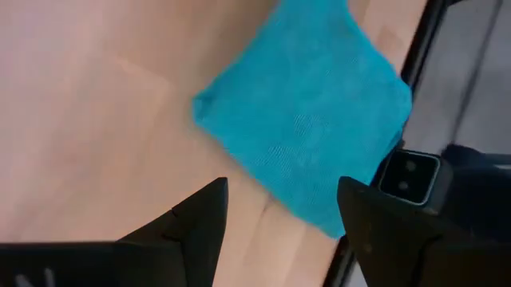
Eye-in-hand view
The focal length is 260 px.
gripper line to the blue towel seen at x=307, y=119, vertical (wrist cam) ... Up by 0.9 centimetres.
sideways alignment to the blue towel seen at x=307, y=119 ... Right by 2.6 centimetres.
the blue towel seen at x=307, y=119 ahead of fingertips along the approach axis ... 8.9 centimetres.
